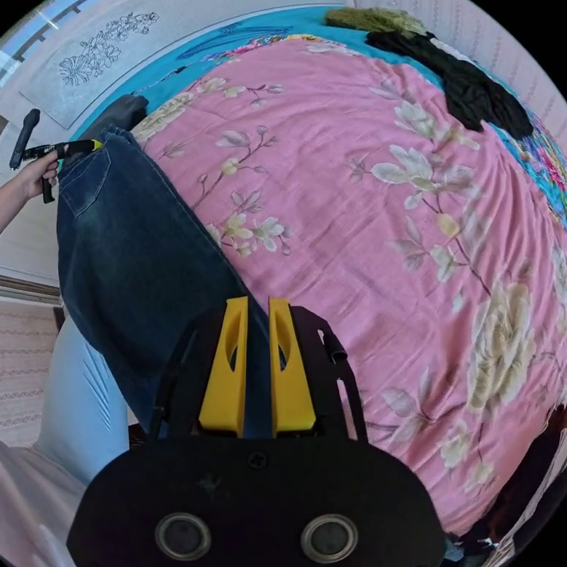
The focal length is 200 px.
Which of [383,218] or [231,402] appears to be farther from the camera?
[383,218]

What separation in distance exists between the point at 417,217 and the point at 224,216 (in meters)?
0.228

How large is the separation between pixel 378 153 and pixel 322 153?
0.077 metres

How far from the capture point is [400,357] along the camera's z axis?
184mm

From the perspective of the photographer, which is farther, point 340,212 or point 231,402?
point 340,212

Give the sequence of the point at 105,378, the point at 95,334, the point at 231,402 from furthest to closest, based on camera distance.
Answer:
1. the point at 105,378
2. the point at 95,334
3. the point at 231,402

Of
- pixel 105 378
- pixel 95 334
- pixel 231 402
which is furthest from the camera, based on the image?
pixel 105 378

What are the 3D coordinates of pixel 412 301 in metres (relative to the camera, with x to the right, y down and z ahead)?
(0.138, 0.017, 0.194)

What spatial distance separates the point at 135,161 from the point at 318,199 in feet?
0.932

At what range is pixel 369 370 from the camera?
18.3cm

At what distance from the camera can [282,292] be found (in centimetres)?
20.2

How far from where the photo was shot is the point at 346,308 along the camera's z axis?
0.197 m

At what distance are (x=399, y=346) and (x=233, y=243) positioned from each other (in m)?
0.206

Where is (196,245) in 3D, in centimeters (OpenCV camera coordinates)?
(-9.1, -4.2, 20.2)

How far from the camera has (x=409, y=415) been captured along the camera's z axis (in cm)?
16.9

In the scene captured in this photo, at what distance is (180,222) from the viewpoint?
208 mm

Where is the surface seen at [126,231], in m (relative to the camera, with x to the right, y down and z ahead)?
(-0.199, -0.072, 0.208)

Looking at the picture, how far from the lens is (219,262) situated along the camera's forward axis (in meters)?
0.199

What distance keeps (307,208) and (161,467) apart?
0.235 metres

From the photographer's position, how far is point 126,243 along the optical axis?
205mm

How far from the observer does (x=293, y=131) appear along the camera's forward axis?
24.2cm

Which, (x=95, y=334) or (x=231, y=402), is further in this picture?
(x=95, y=334)

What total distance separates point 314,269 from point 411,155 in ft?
0.747
